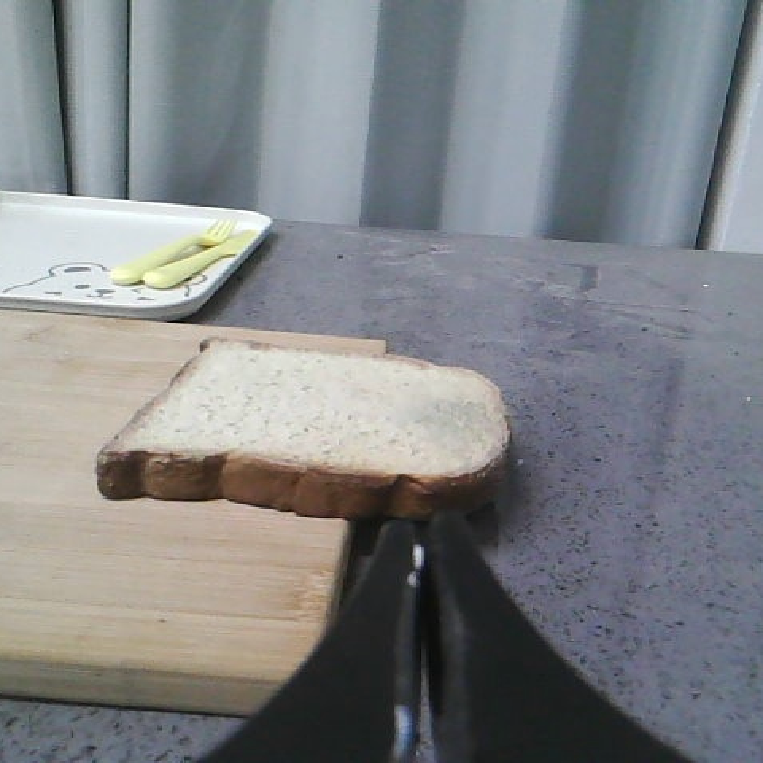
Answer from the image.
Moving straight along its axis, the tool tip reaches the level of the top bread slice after 0.160 metres.
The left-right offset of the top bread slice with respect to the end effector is 0.042 metres to the left.
